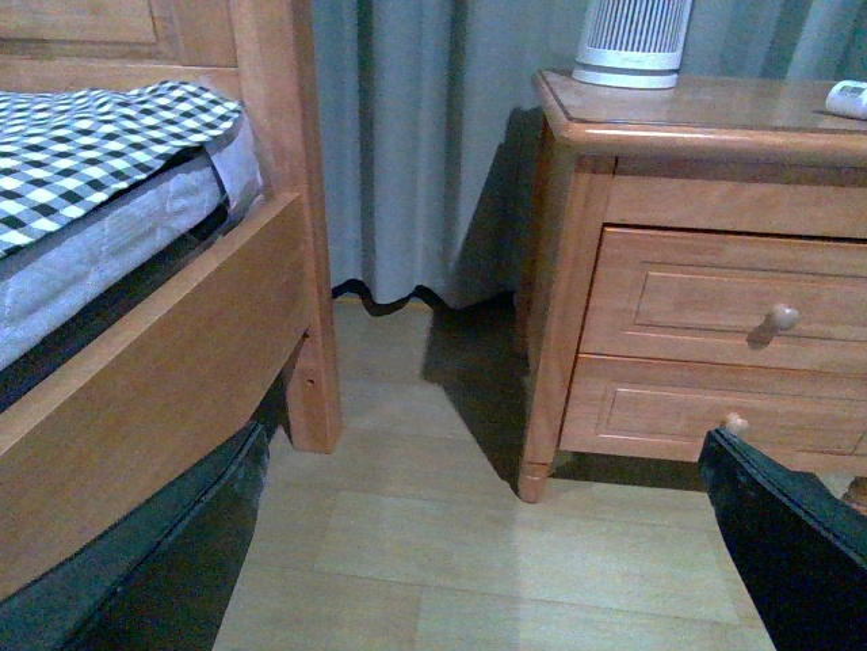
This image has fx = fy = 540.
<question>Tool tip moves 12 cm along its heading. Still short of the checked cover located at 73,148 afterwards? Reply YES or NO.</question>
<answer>YES.</answer>
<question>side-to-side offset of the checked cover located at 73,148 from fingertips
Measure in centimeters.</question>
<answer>Left: 24.6 cm.</answer>
